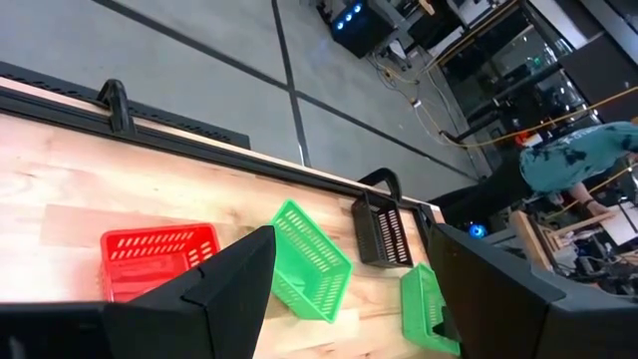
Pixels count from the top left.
Input: In terms of distance from the camera, by what margin does the point at [453, 328] exceed the point at [114, 112]?
(A) 37.1 centimetres (B) 24.5 centimetres
Output: B
Input: In this picture, how far from the camera is the point at [107, 62]?
(A) 144.8 centimetres (B) 219.0 centimetres
Output: A
Input: Length of the straight line joining the point at [107, 62] and the point at [114, 112]?
(A) 83.5 centimetres (B) 136.7 centimetres
Output: B
Input: How far away from the viewer does the point at [243, 305] sit?
(A) 7.7 centimetres (B) 25.0 centimetres (C) 13.9 centimetres
Output: A
